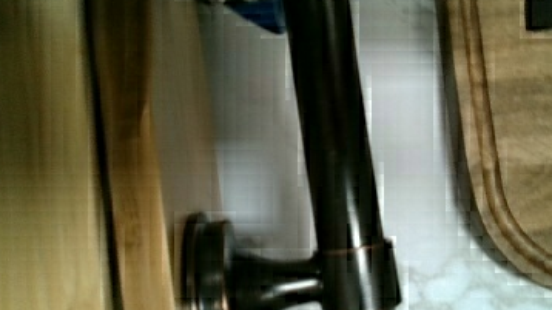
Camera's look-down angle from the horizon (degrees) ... 85
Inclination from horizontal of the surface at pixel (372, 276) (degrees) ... 14
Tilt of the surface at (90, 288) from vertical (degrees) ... 86
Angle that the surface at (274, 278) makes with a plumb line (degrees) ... 70
